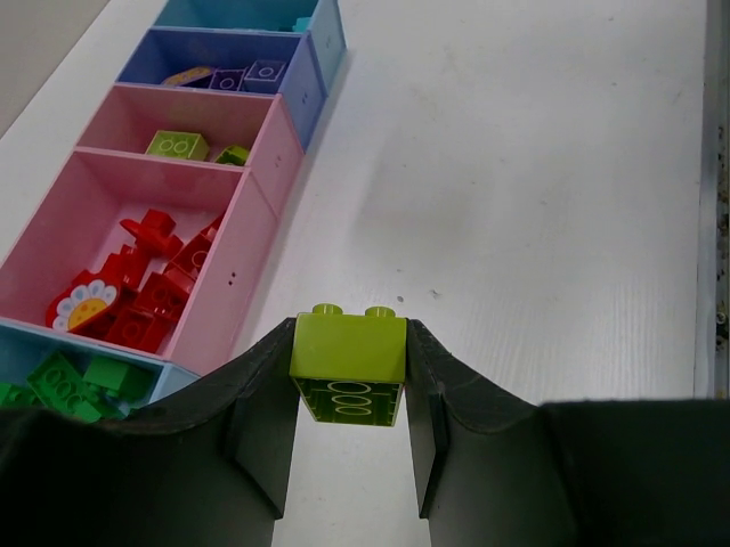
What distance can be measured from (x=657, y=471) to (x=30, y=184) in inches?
22.64

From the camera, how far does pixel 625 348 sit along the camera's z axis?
0.31 meters

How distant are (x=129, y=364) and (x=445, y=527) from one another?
0.30m

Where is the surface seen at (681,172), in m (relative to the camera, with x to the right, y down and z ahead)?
(0.258, -0.088, 0.364)

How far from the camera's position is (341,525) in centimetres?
28.7

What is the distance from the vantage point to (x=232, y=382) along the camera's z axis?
9.1 cm

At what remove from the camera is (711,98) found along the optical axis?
0.39 m

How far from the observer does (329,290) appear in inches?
14.19

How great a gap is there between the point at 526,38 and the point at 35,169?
20.79 inches

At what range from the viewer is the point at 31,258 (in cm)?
34.2

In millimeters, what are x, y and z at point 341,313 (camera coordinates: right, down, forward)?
(-8, 10, 134)

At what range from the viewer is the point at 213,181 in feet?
1.16

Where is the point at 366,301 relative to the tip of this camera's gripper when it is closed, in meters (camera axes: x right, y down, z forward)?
(0.005, 0.001, 0.202)

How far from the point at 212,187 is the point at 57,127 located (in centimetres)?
26.8

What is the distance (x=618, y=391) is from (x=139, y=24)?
0.65m

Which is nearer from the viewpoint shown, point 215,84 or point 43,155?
point 215,84

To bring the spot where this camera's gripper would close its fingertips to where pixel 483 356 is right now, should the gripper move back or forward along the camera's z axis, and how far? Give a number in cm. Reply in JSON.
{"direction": "forward", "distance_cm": 17.2}

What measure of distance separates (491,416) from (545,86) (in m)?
0.43

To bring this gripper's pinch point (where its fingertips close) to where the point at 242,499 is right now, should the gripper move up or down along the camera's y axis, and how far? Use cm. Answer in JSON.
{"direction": "down", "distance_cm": 2.3}

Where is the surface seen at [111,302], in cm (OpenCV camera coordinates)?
(-19.7, 1.7, 33.9)

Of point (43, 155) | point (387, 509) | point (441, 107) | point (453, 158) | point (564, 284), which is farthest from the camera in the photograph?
point (43, 155)

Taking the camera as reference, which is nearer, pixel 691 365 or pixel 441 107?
pixel 691 365

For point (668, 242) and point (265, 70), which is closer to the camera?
point (668, 242)

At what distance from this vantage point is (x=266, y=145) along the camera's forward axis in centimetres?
34.7

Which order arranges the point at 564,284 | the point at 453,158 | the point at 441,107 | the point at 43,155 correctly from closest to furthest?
the point at 564,284, the point at 453,158, the point at 441,107, the point at 43,155

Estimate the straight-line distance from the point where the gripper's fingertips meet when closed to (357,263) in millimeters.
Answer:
219

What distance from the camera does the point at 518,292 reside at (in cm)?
33.8
